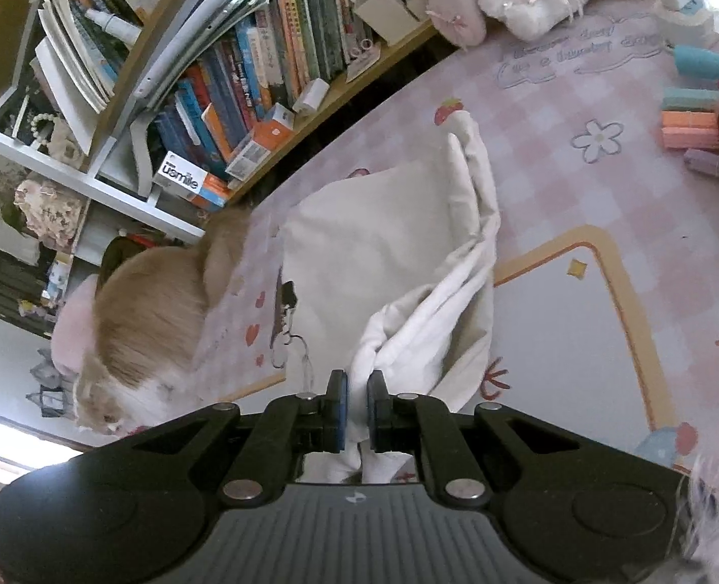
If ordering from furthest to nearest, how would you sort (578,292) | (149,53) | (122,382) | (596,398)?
(122,382) > (149,53) > (578,292) > (596,398)

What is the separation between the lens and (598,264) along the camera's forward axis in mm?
203

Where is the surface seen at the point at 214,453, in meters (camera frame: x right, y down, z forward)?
(-0.030, 0.033, 0.069)

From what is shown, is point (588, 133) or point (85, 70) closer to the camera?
point (588, 133)

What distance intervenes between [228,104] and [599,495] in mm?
650

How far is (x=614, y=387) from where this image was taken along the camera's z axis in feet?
0.567

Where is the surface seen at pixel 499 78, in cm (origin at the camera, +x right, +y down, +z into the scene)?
(13.9, -21.1, 31.6)

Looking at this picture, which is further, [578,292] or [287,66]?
[287,66]

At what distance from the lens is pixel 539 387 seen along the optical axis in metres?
0.207

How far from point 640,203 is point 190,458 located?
263mm

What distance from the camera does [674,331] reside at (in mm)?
156

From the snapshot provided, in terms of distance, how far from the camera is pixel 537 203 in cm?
25.0

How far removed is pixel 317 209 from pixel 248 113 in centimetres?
29.5

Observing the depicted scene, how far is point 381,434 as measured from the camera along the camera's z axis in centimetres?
9.1

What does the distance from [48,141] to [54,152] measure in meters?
0.025

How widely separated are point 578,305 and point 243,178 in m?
0.565

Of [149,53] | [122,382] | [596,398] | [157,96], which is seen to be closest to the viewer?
[596,398]

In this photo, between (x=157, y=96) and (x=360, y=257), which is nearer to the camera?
(x=360, y=257)

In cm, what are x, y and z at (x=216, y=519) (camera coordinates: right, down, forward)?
(-2.2, 3.5, 4.7)

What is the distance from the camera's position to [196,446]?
0.066 meters

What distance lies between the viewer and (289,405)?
89mm

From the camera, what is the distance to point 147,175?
23.66 inches

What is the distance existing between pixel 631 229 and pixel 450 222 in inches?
5.29
